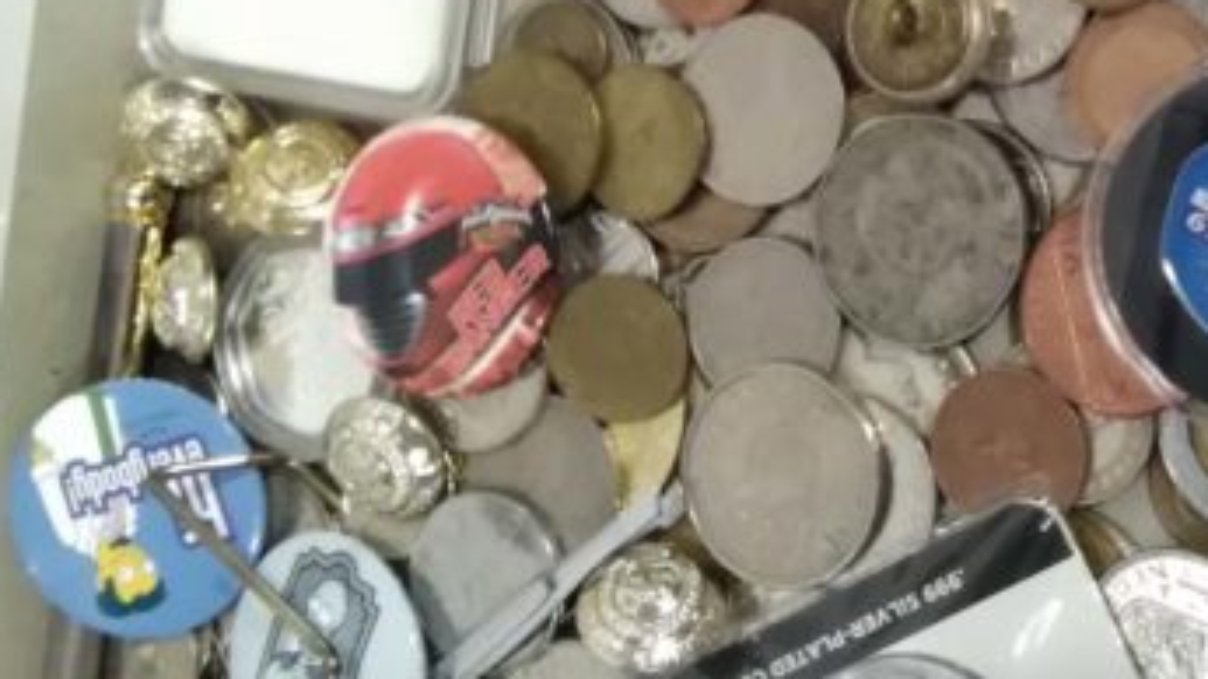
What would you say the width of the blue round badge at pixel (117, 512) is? It's about 3cm across.
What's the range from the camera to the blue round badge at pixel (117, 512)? Somewhere near 35cm.
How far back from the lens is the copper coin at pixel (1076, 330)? About 31cm.
